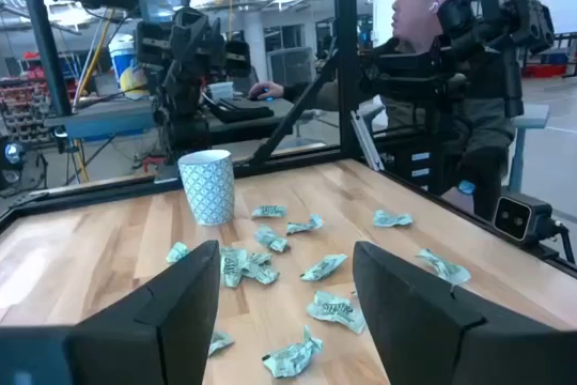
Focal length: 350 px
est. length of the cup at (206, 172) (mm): 119
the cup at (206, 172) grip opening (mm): 73
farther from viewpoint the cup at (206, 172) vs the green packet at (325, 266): cup
